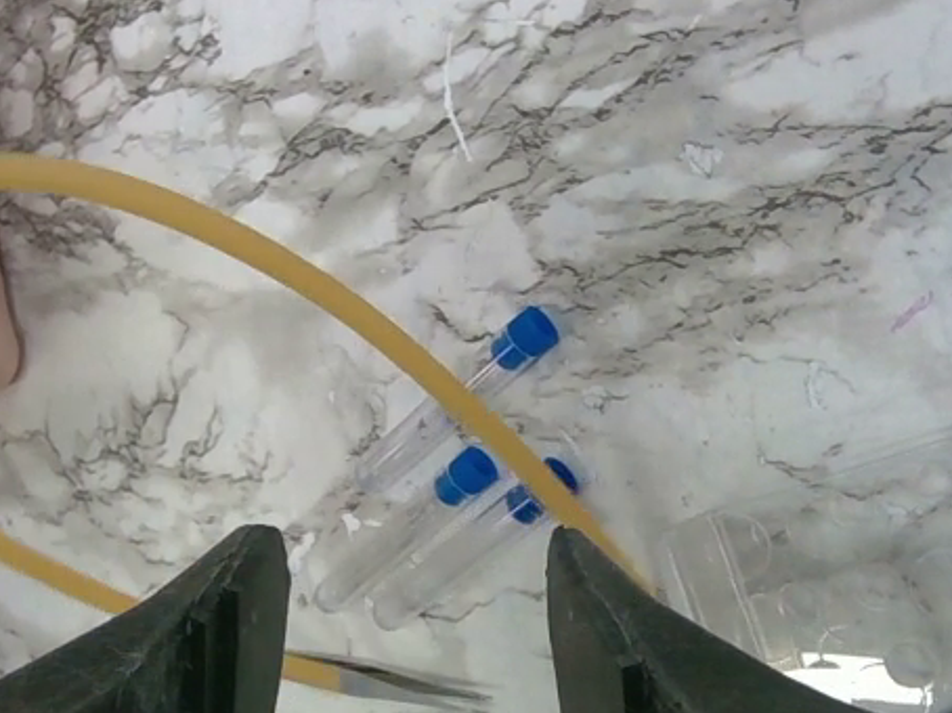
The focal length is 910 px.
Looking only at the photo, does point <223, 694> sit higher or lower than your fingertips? Lower.
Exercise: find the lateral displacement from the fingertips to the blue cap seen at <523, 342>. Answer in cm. Right: 2.7 centimeters.
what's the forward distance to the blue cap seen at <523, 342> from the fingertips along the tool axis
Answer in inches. 4.1 inches.
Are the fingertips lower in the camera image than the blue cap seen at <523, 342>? Yes.
